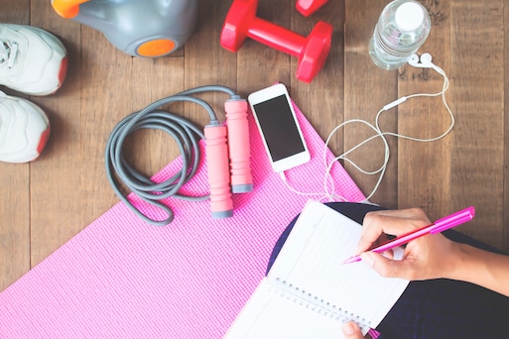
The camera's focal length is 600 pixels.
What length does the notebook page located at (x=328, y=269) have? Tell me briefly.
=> Looks like 6.3 inches.
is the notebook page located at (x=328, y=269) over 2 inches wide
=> yes
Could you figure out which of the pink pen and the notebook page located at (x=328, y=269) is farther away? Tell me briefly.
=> The notebook page, it's more distant.
